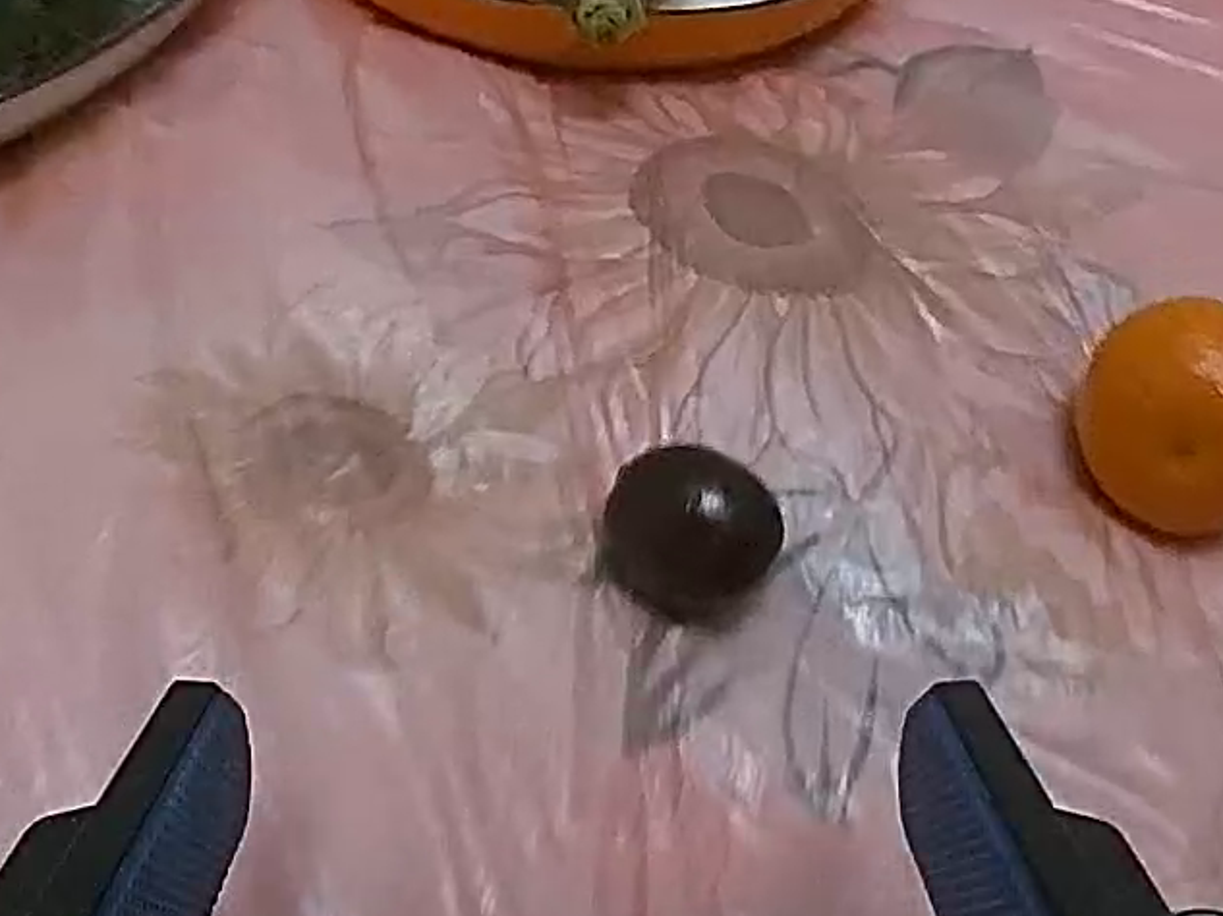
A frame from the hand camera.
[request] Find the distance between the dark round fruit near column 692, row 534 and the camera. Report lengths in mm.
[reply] 178 millimetres
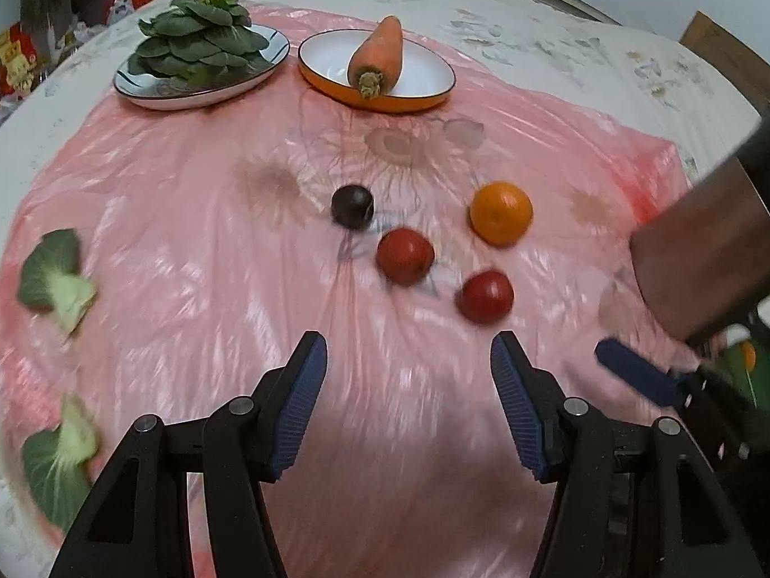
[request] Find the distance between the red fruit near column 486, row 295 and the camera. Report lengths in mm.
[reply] 187 millimetres
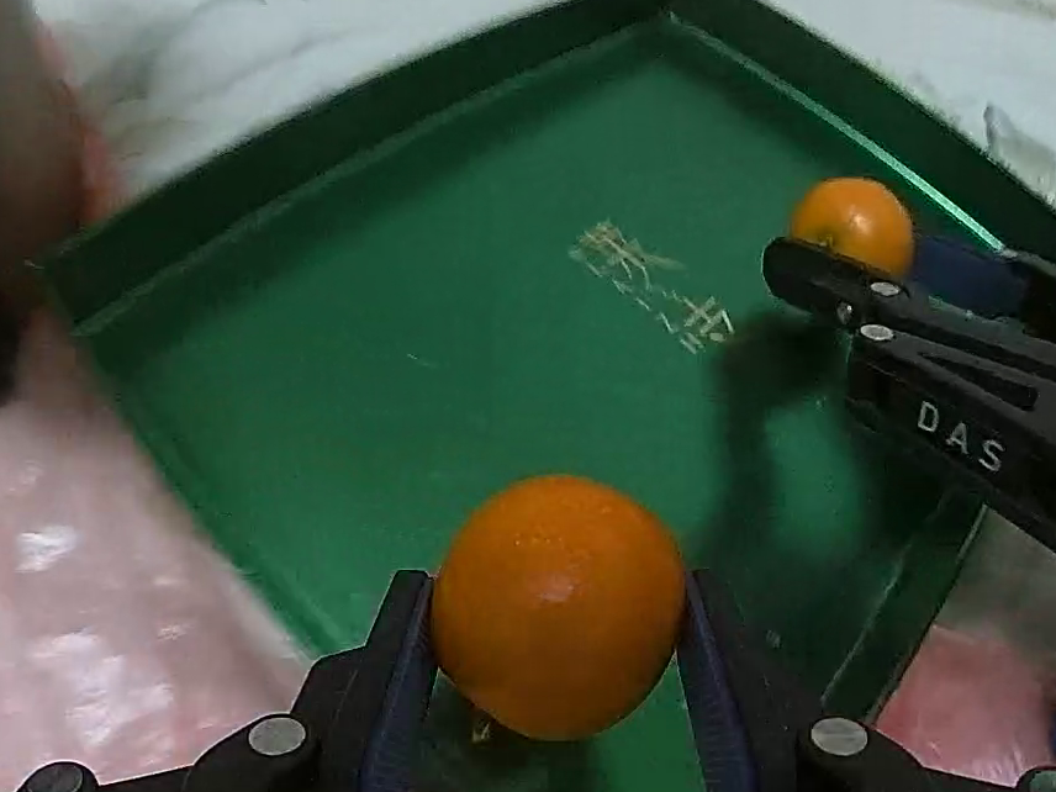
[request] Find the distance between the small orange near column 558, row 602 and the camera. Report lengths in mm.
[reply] 102 millimetres
